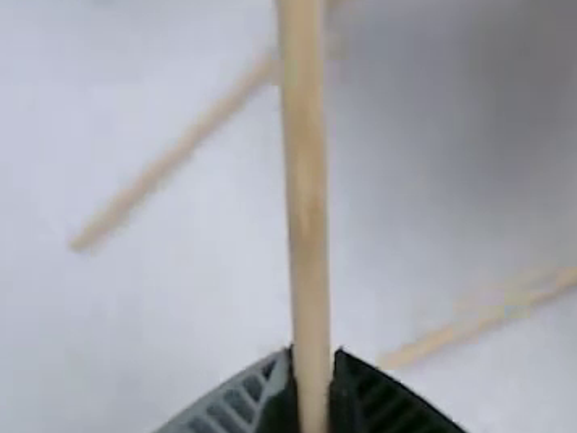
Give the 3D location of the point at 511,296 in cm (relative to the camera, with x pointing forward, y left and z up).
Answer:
(26.5, -8.3, -3.0)

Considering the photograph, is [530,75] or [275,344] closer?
[530,75]

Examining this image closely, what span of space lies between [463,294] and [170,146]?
13.3 cm

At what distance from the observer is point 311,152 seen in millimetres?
111

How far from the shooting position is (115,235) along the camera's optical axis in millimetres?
319

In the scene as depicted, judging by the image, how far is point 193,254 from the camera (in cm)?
30.7

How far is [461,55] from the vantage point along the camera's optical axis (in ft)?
0.865

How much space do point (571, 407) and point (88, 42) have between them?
0.789ft

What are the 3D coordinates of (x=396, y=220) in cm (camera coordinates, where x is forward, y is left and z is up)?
(27.7, -4.1, -0.2)

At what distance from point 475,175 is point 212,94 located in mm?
109

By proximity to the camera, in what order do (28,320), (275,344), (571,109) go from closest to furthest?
(571,109), (275,344), (28,320)

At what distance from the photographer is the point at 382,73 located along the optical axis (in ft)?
0.898

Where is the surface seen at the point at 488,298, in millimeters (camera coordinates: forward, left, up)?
(268, -75, -31)

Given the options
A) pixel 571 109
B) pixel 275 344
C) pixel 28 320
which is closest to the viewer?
pixel 571 109

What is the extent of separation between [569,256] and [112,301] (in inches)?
7.50

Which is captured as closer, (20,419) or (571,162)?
(571,162)

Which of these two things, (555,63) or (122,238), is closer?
(555,63)

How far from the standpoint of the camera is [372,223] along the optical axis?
28.0 cm

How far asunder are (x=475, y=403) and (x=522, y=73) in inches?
4.89

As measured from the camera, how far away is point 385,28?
272 mm

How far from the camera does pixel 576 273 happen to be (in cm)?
25.7

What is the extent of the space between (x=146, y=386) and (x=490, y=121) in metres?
0.183

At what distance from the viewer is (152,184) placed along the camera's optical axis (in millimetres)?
310
